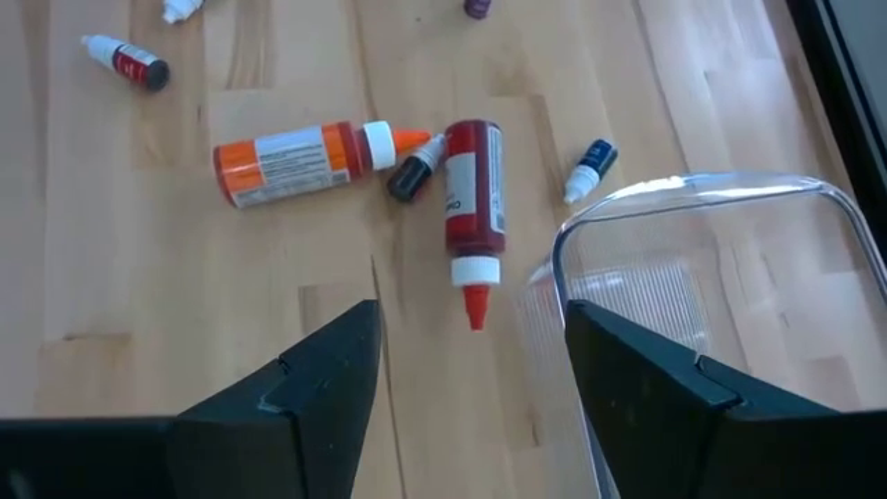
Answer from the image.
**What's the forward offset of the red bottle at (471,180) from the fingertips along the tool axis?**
15.3 centimeters

